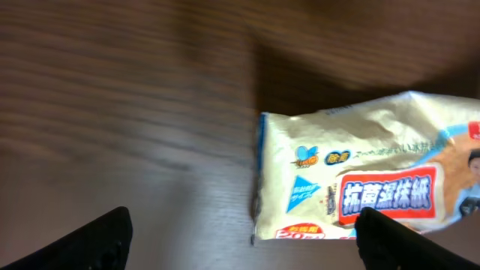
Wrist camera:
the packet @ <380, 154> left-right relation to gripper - Right.
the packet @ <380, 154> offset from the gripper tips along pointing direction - 0.084 m.
